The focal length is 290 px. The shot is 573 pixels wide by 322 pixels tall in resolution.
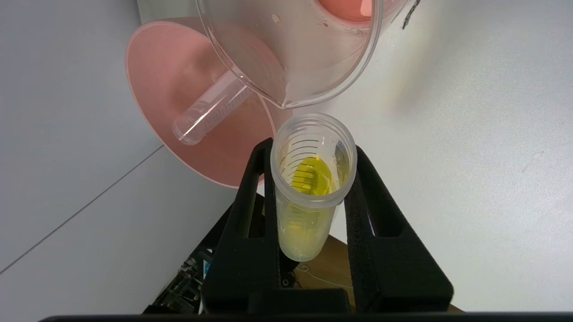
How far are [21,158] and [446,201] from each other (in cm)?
38.9

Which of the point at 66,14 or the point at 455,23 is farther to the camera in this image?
the point at 66,14

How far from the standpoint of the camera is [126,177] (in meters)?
0.397

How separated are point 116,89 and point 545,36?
0.367m

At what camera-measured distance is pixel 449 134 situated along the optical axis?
221 mm

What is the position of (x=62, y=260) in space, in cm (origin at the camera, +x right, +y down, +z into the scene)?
(-27.7, 12.7, 35.9)

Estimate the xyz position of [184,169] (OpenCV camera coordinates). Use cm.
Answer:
(-18.0, 2.0, 52.6)

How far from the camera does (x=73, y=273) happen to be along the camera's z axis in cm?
38.5

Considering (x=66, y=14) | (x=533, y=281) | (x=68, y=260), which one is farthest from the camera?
(x=68, y=260)

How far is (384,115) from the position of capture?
0.781 ft

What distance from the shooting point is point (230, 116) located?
30.4 cm

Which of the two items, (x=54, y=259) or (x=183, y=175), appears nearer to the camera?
(x=54, y=259)

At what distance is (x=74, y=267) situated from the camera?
0.383 meters

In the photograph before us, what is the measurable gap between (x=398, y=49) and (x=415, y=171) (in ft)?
0.363

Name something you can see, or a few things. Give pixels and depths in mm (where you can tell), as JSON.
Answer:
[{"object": "beaker", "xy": [304, 53]}, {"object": "empty clear tube", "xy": [205, 112]}, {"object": "pink bowl", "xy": [179, 89], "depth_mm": 281}]

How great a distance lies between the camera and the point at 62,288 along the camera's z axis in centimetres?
37.9

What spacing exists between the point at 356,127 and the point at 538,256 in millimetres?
195

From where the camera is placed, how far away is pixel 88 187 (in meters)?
0.345
